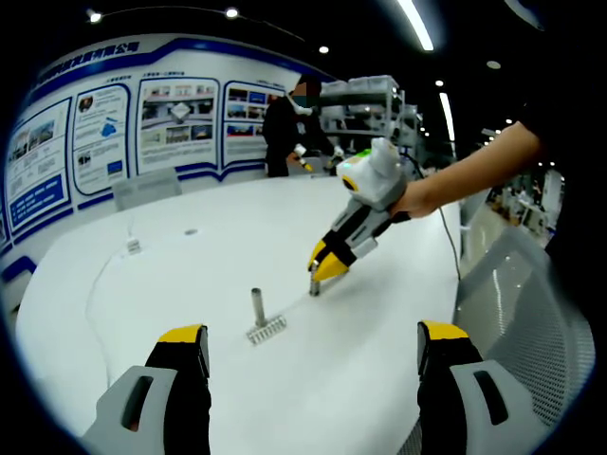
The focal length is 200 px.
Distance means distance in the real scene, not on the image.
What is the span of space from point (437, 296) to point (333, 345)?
211 millimetres

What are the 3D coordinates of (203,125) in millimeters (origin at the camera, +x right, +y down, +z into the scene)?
(-1154, -1160, 1740)

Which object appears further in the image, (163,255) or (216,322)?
(163,255)

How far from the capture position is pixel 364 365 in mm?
185

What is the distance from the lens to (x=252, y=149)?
7.628 ft

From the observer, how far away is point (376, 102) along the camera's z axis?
2230mm

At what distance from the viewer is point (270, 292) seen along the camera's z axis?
0.300m

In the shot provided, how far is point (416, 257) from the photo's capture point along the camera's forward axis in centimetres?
41.5

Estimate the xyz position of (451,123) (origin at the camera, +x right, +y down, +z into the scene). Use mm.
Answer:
(3096, -2366, 3084)

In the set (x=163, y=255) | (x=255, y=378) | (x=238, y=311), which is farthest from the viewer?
(x=163, y=255)

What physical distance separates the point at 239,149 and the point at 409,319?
2.455 meters

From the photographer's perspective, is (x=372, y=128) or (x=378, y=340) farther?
(x=372, y=128)

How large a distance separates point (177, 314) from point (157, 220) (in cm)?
50.2

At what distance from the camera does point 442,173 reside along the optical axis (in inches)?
8.98

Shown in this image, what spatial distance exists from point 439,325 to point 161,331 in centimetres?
30.5

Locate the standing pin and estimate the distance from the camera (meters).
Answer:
(259, 306), 0.220 meters

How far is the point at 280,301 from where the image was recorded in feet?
0.927

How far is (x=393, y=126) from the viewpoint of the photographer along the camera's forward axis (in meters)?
2.202
